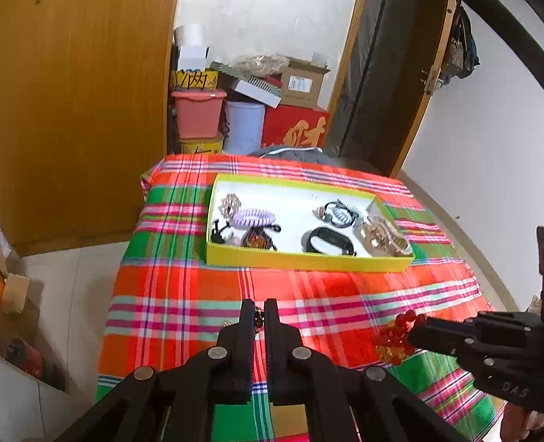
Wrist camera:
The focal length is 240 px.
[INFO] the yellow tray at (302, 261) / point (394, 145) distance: 80 inches.
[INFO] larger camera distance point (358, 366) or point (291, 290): Point (291, 290).
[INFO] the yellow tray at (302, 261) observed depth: 10 inches.
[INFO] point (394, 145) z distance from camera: 73 inches.
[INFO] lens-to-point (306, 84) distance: 42 inches.
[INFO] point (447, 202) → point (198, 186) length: 77 inches.
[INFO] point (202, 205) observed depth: 13 inches.
